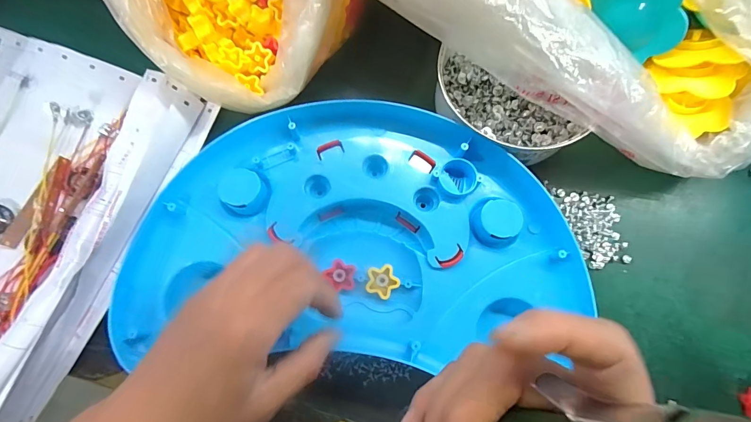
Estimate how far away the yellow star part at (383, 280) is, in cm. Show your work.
Edge pixels: (385, 263), (385, 300)
Real size ≈ 2.9 cm
Apparent size = 300 - 263 = 37 px
Focal length ≈ 360 px
Distance = focal length × real size / apparent size = 360 × 2.9 / 37 = 28.2 cm
